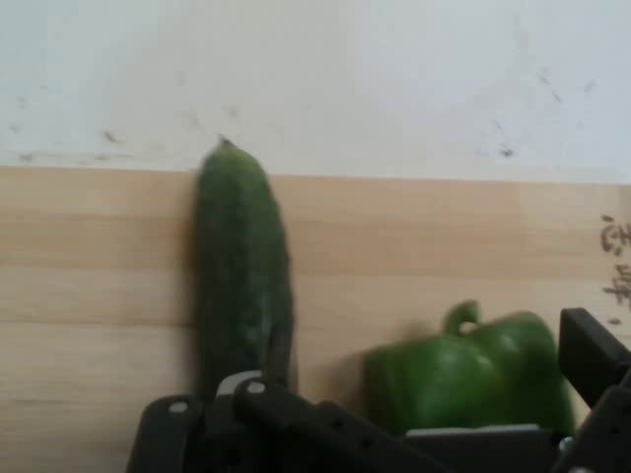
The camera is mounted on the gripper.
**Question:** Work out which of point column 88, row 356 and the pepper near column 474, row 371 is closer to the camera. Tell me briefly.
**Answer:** The pepper near column 474, row 371, by the look of it.

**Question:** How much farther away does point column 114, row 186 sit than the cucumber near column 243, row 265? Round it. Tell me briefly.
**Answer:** 0.04 m behind.

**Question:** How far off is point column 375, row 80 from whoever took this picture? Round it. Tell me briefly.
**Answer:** About 0.29 m.

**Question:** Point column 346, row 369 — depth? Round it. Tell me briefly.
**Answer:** Somewhere near 0.25 m.

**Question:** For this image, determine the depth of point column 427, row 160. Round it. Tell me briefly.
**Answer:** About 0.28 m from the camera.

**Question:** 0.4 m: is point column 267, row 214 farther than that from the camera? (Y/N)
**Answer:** N.

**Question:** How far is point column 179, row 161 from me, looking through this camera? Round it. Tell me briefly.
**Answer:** About 0.28 m.

